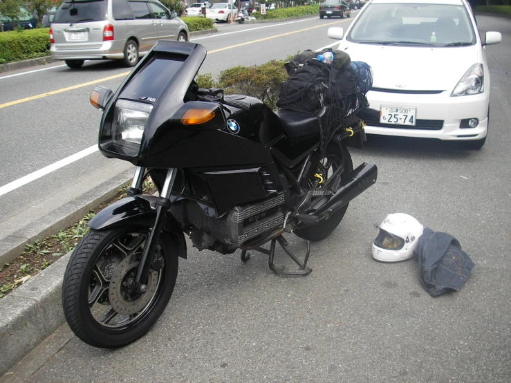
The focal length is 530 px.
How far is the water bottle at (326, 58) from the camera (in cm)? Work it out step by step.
Edges: (316, 57), (333, 57)
Real size: about 12.1 cm
Apparent size = 333 - 316 = 17 px
Distance from the camera = focal length * real size / apparent size = 530 * 12.1 / 17 = 377.2 cm
